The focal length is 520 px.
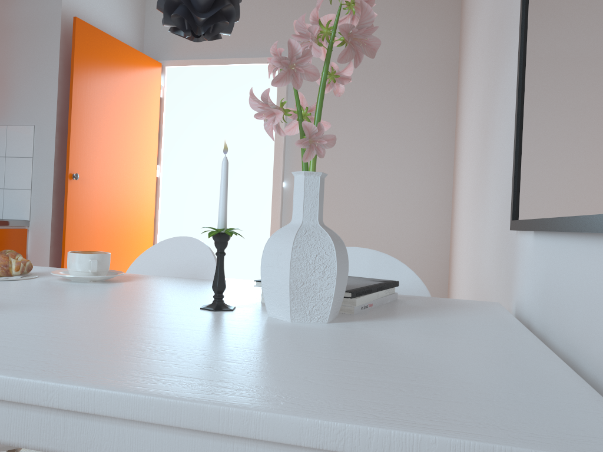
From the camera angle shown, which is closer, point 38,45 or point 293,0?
point 38,45

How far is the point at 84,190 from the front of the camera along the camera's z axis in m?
3.07

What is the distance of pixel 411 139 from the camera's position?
11.1ft

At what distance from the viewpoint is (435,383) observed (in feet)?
1.74

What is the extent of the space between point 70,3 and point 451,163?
2509 mm

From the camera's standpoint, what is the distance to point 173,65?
378 cm

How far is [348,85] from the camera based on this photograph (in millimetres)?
3499

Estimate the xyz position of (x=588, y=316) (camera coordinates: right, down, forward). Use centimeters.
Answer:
(38, 12, 65)

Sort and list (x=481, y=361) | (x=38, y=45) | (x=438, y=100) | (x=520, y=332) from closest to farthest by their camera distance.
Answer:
(x=481, y=361), (x=520, y=332), (x=38, y=45), (x=438, y=100)

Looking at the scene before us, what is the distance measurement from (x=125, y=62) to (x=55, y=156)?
0.81 meters

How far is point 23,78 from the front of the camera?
3038 mm

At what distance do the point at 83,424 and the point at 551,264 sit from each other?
2.36 ft

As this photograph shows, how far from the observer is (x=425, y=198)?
3.37m

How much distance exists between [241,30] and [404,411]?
3.59 metres

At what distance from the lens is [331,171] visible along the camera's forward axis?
3.52 metres

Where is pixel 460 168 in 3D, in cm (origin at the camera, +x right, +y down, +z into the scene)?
(93, -28, 279)

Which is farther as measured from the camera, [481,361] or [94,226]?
[94,226]

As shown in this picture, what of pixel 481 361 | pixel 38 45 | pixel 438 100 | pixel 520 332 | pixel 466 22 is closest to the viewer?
pixel 481 361

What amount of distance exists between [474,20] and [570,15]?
1757 mm

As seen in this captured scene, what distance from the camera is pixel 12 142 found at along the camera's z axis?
9.99 ft

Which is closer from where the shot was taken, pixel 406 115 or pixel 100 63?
pixel 100 63

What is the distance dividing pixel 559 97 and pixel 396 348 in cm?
46

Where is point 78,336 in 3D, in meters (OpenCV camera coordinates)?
(-0.26, 0.15, 0.66)
